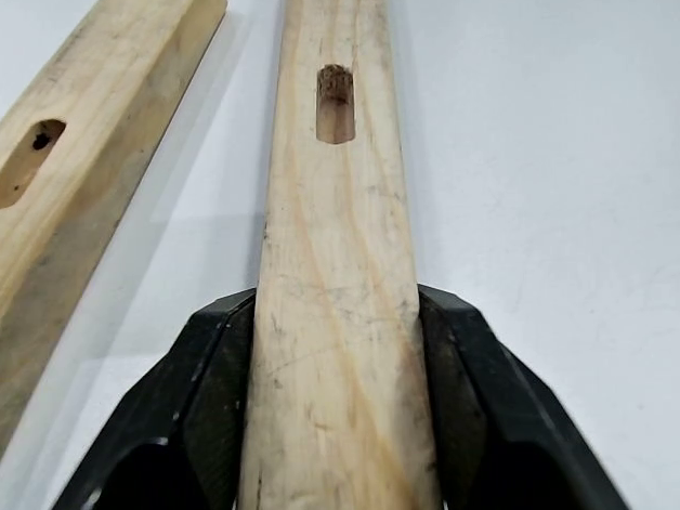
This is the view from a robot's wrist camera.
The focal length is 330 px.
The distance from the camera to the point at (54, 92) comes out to 113 mm.
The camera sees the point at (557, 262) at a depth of 111 mm.
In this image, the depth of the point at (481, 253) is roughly 113 mm.
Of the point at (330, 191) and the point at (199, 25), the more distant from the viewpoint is the point at (199, 25).
